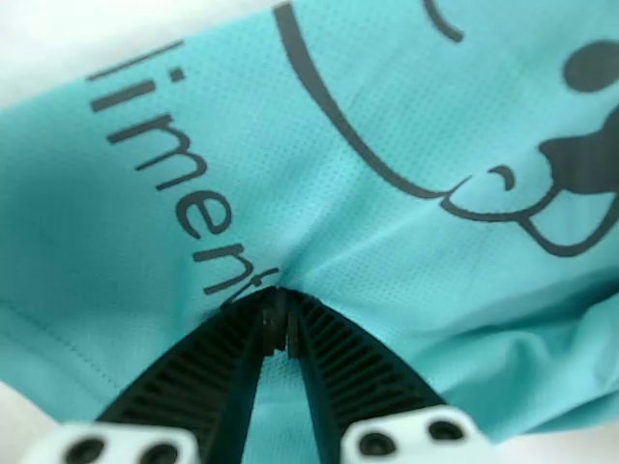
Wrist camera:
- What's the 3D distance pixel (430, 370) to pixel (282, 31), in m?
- ~0.113 m
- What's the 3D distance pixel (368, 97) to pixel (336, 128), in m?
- ~0.010 m
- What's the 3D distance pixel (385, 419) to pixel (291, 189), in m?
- ~0.057 m
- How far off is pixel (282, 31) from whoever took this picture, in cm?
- Roughly 9.2 cm from the viewpoint.
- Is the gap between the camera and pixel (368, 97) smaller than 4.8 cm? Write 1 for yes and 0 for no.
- 0
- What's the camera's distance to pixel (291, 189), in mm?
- 110 mm or so.
